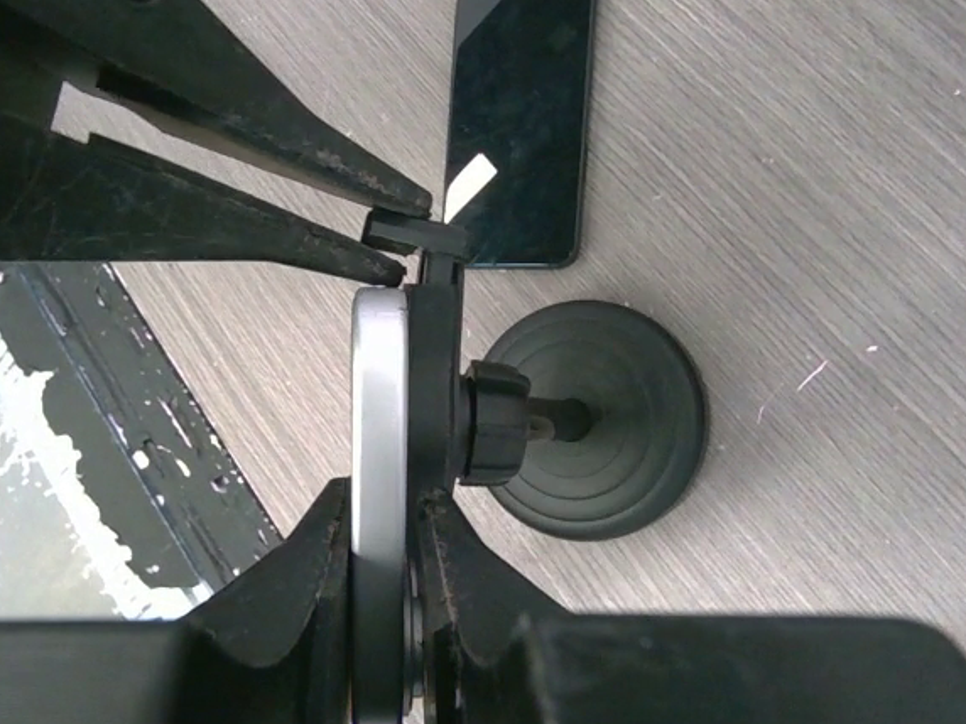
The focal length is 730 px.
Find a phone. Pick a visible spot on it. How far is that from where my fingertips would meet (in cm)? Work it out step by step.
Where the fingertips would meet: at (386, 495), depth ≈ 14.9 cm
Phone: at (522, 31), depth ≈ 36.2 cm
Forward = object depth - fingertip depth = 36.2 - 14.9 = 21.3 cm
Right of the fingertips ≈ 6.3 cm
Down from the fingertips ≈ -20.5 cm
Straight-line distance = sqrt(forward^2 + right^2 + down^2) = sqrt(21.3^2 + 6.3^2 + (-20.5)^2) = 30.2 cm
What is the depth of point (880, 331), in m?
0.31
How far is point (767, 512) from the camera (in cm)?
32.3
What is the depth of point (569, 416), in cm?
33.5
